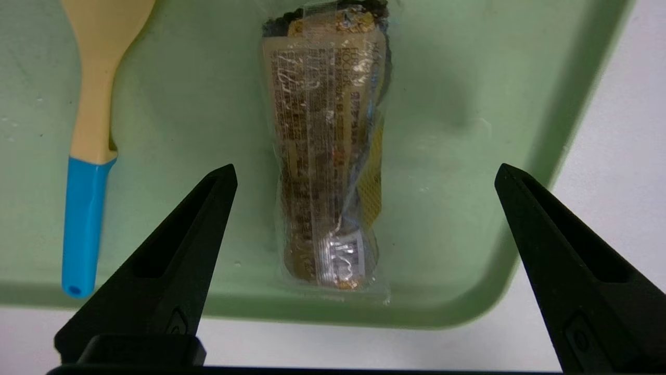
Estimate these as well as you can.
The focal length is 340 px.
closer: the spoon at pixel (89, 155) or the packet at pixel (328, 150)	The packet.
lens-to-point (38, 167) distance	15 cm.
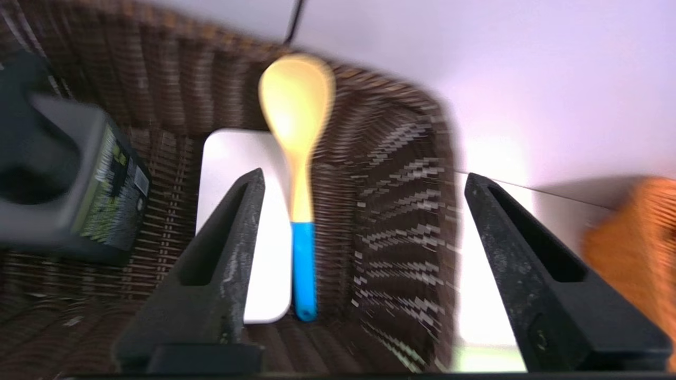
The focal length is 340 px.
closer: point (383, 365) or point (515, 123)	Point (383, 365).
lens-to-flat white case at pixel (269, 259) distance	24 cm.
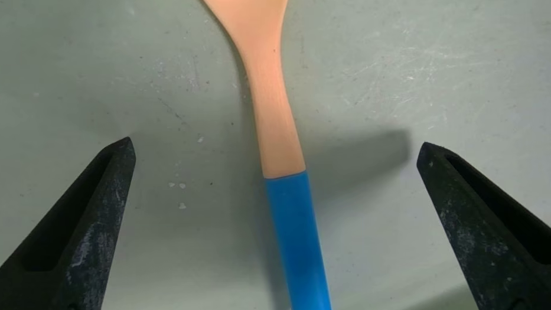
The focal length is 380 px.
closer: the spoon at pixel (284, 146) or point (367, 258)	The spoon at pixel (284, 146).
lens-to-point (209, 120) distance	13 cm.
